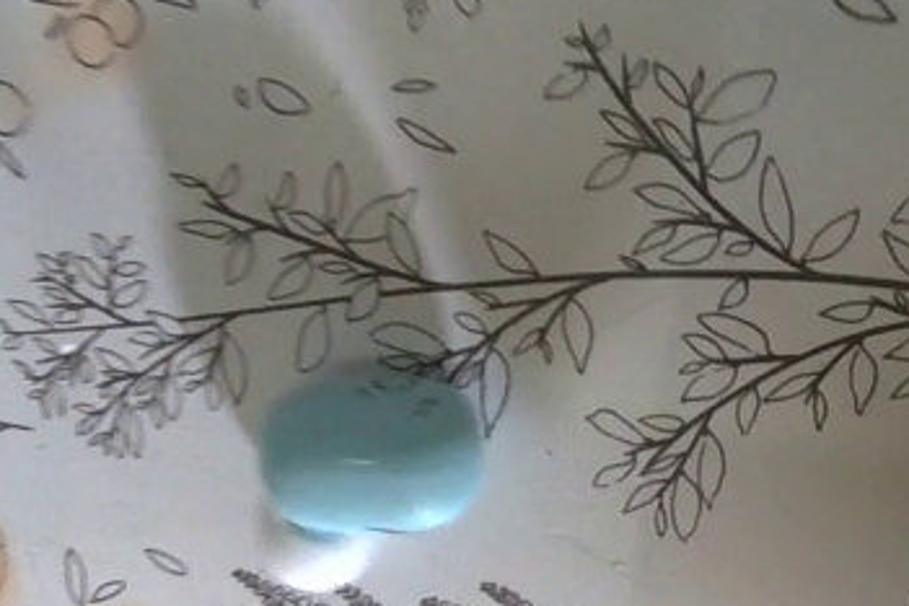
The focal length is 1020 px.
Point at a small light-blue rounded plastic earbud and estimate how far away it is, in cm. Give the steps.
Pixel: (371, 454)
Opposite edges: (259, 454), (482, 443)
Apparent size = sqrt((482 - 259)^2 + (454 - 443)^2) = 223 px
Real size: about 2.4 cm
Depth = focal length * real size / apparent size = 1020 * 2.4 / 223 = 11.0 cm
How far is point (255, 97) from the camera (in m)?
0.095
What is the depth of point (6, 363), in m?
0.114
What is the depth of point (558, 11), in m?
0.085
